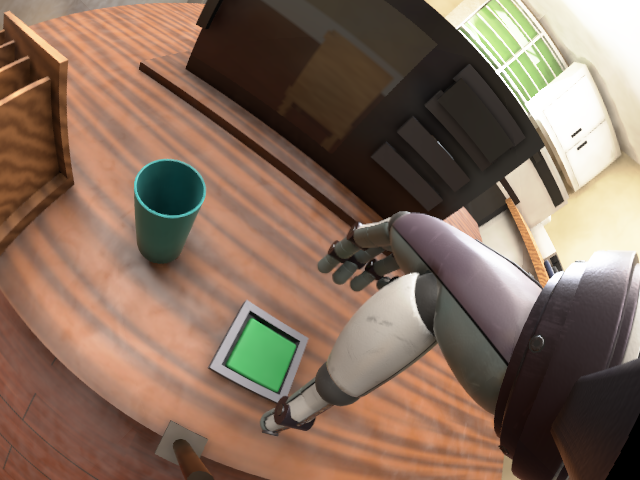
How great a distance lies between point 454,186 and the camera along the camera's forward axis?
380 mm

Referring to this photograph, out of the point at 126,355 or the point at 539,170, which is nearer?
the point at 126,355

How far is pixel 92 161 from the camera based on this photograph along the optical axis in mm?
215

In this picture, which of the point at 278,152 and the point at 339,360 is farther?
the point at 278,152

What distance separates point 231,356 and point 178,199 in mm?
157

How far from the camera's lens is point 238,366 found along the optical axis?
210 mm

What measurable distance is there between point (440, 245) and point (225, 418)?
229 millimetres

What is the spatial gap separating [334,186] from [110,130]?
0.368 m

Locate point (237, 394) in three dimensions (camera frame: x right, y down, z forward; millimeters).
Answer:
(-78, 145, 205)

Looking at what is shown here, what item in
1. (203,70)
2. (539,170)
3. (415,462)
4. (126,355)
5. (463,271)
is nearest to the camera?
(463,271)

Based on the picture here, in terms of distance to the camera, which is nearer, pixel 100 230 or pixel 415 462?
pixel 100 230

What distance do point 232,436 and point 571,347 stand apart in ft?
0.829

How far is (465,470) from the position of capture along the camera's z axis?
0.958ft

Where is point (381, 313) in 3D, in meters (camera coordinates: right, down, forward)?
(0.020, 0.024, 0.082)

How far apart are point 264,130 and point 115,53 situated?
0.381 m

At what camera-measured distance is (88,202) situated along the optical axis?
0.644ft

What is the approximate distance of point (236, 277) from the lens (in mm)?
270

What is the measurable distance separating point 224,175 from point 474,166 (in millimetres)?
383

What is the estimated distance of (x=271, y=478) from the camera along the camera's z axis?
17.0cm

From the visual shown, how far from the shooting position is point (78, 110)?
0.721ft

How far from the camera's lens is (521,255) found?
1274 mm

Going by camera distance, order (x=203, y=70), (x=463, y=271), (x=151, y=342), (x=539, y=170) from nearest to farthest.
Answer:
(x=463, y=271) < (x=151, y=342) < (x=203, y=70) < (x=539, y=170)

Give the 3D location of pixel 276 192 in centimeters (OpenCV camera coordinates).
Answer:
(-6.4, -7.0, 37.4)
